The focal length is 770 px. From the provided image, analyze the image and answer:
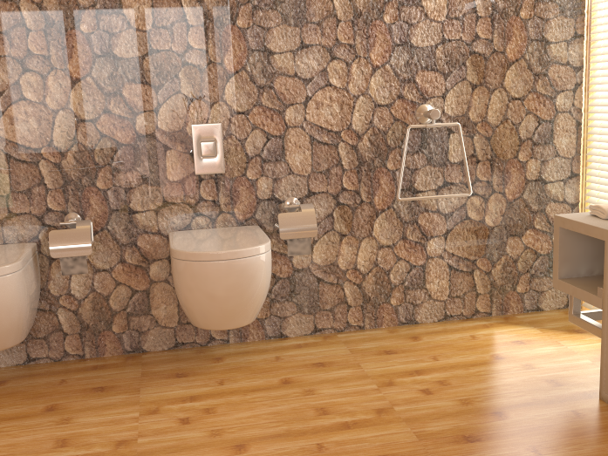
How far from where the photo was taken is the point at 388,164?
328cm

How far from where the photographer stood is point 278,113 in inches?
124

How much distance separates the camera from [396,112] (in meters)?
3.25

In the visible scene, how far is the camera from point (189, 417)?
255cm

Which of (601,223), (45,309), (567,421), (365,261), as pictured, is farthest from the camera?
(365,261)

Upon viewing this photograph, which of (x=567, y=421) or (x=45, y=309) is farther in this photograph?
(x=45, y=309)

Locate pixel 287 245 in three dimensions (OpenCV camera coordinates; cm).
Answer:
(-7, 7, 325)

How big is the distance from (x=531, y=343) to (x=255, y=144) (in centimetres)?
138

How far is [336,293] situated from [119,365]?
3.11 feet

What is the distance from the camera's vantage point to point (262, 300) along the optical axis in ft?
9.51

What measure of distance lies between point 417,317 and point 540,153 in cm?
90

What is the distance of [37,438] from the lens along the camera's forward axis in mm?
2435

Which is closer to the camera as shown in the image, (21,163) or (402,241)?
(21,163)

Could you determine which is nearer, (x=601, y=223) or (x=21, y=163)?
(x=601, y=223)

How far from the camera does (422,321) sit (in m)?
3.42

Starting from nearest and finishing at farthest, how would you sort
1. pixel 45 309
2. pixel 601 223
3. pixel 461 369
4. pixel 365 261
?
pixel 601 223 < pixel 461 369 < pixel 45 309 < pixel 365 261

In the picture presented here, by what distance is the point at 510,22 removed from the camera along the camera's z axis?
328 cm

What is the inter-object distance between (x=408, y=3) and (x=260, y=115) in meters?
0.76

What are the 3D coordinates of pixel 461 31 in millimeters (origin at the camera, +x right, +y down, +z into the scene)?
(654, -811, 3245)

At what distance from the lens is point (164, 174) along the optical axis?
3111 millimetres

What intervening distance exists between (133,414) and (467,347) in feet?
4.43

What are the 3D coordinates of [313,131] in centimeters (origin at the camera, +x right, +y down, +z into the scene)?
(4, -40, 320)

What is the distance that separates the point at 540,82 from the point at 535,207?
0.54 meters
